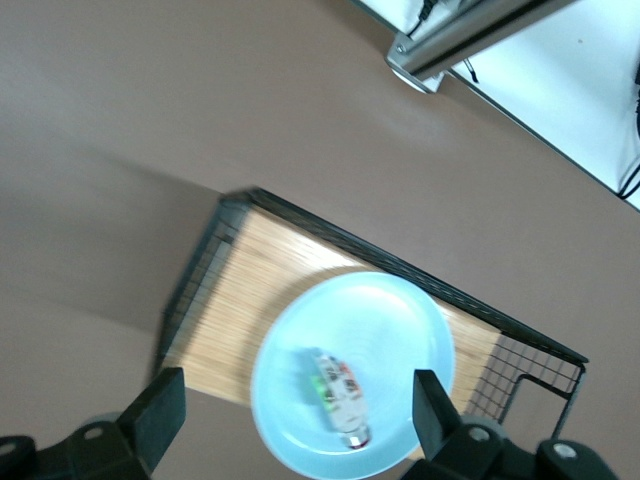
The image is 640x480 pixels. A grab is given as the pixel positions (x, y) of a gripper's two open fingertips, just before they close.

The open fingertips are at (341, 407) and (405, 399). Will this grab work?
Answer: No

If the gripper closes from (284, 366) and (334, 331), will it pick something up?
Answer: No

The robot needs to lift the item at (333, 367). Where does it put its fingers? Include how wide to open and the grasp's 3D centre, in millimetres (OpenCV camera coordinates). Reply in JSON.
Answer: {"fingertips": [[313, 413], [365, 382]], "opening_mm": 52, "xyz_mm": [14, 132, 332]}

